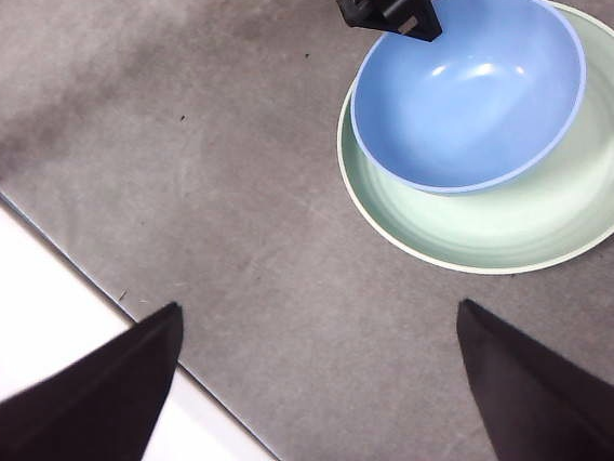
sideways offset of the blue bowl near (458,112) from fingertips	right by 99 millimetres
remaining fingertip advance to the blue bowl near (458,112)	243 millimetres
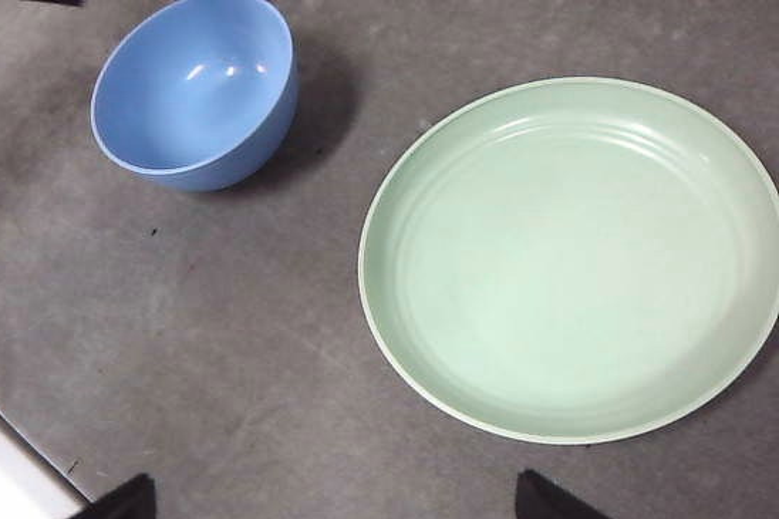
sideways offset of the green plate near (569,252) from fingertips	right by 122 millimetres
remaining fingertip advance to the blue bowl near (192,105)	371 millimetres
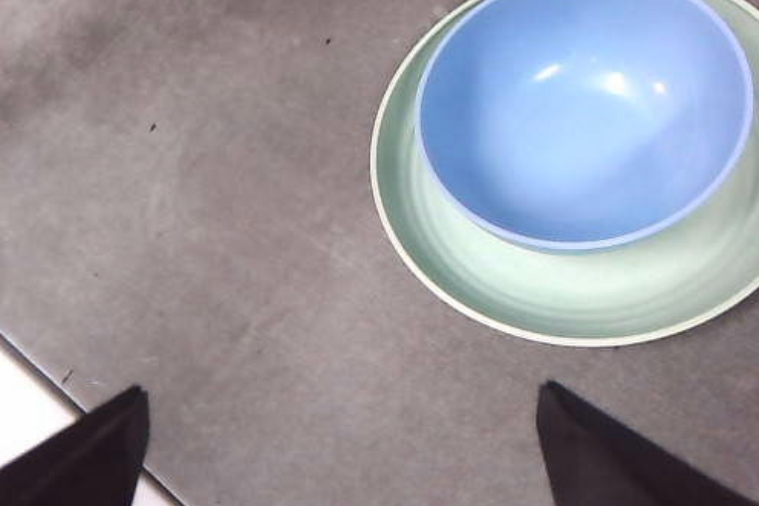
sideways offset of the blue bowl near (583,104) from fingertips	right by 123 millimetres
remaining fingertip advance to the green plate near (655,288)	178 millimetres
